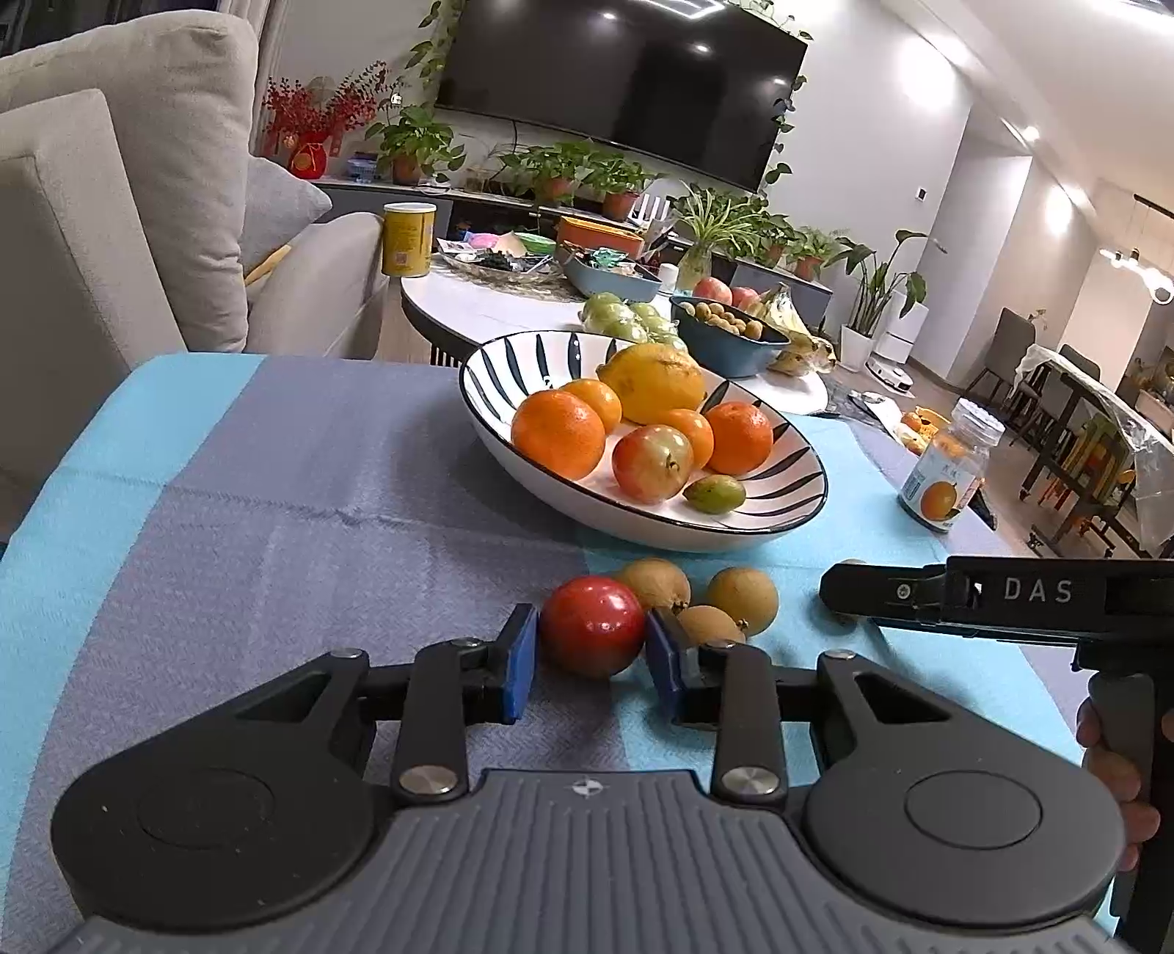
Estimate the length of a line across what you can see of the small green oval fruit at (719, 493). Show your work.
Real size ~ 2.4 cm
Opposite edges: (693, 506), (740, 483)
Apparent size = sqrt((740 - 693)**2 + (506 - 483)**2) = 52 px
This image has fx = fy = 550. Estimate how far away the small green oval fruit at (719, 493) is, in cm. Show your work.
Depth = focal length * real size / apparent size = 550 * 2.4 / 52 = 25.4 cm
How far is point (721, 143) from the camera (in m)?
2.251
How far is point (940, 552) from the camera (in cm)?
30.0
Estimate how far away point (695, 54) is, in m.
1.924
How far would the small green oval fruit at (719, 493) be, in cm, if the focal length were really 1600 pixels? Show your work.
Depth = focal length * real size / apparent size = 1600 * 2.4 / 52 = 73.8 cm
